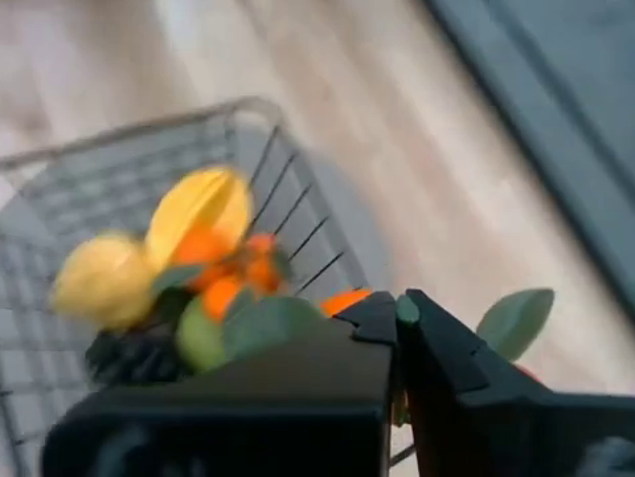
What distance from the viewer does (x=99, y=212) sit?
41.6cm

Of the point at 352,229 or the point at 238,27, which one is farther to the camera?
the point at 238,27

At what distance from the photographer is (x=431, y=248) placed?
0.466 metres

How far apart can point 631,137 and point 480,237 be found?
1.888 meters

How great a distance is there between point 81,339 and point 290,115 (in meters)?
0.306

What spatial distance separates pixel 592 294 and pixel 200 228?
1.469ft

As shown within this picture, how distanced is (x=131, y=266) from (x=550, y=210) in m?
0.473

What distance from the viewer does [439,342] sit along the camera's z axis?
0.072m

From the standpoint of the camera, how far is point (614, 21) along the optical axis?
81.85 inches

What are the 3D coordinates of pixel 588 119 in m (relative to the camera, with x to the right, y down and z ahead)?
(1.226, -0.537, 1.805)

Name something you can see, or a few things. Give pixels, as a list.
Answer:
- green leaf (515, 322)

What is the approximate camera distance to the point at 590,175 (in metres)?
1.695

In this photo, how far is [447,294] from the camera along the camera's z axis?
45.0cm

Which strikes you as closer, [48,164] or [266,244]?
[266,244]

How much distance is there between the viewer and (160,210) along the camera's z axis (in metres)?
0.345

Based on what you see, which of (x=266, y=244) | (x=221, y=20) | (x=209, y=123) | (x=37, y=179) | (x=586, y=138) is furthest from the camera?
(x=586, y=138)

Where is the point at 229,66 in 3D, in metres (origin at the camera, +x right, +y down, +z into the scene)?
(-0.101, -0.200, 0.499)

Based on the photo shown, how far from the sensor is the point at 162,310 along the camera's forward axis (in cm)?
36.5
